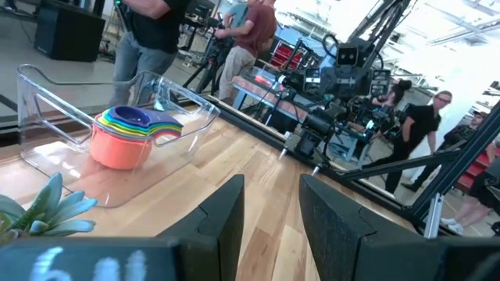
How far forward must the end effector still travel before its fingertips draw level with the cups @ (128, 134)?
That'd be 222mm.
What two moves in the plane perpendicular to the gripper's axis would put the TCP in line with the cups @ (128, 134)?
Shift 175mm to the left and 49mm down.
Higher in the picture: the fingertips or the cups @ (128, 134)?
In the picture, the cups @ (128, 134) appears higher than the fingertips.
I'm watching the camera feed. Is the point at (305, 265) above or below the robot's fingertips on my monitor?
The point at (305, 265) appears below the robot's fingertips in the camera image.
